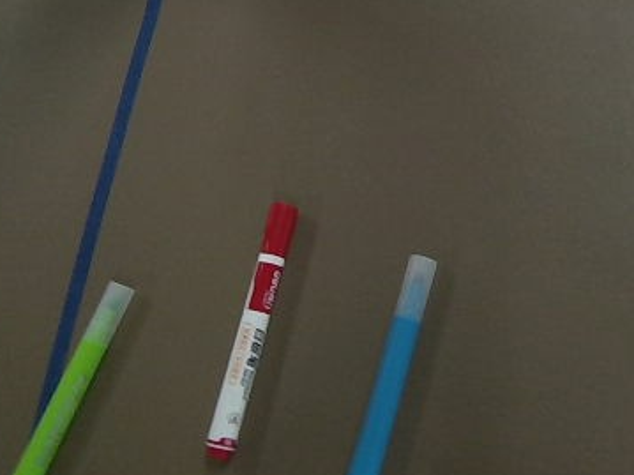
**What's the camera depth reading for the spot at (x=22, y=64)? Use mm. Tell me briefly.**
Around 558 mm.

**What's the camera depth reading for the spot at (x=435, y=43)? Use mm. Tell me briefly.**
Around 489 mm.

**What's the camera depth reading for the spot at (x=408, y=124)? Use mm. Tell me briefly.**
Around 480 mm.

**What's the camera depth reading for the spot at (x=597, y=315)? Use mm. Tell me briefly.**
Around 428 mm.

**What's the camera depth reading for the spot at (x=288, y=387)? Use mm. Tell me briefly.**
Around 461 mm.

**What's the camera depth reading for the spot at (x=375, y=67)? Use mm. Tell me briefly.**
Around 495 mm.

**In this photo, does the spot at (x=454, y=34) lie less than 700 mm from the point the shot was taken from? Reply YES or NO.**
YES

